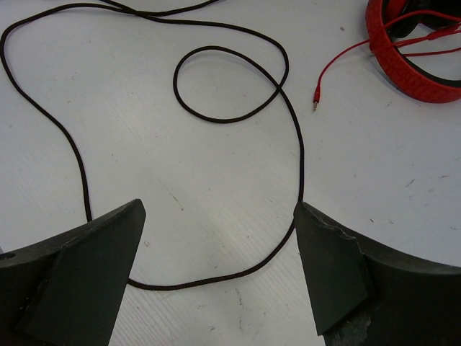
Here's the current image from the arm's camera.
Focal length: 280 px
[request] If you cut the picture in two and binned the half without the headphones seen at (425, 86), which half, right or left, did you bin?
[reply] left
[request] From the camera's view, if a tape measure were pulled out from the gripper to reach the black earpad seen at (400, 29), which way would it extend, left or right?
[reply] right
